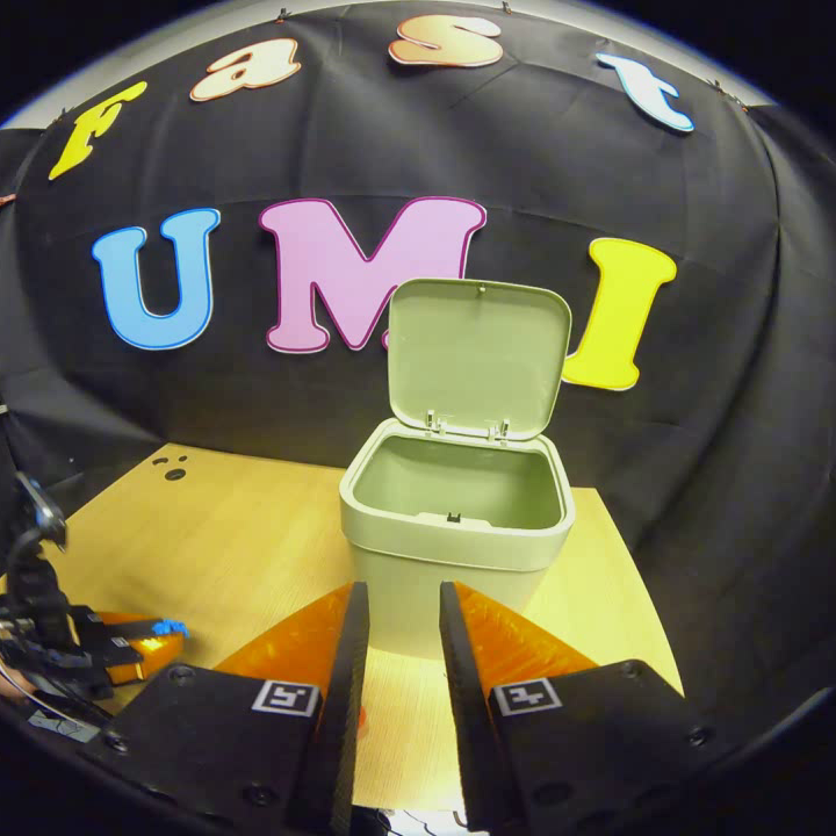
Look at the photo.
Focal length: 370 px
width of the lid near (x=480, y=332) (centimeters) ... 19
more remote of the bin near (x=454, y=489) and the lid near (x=480, y=332) ... bin
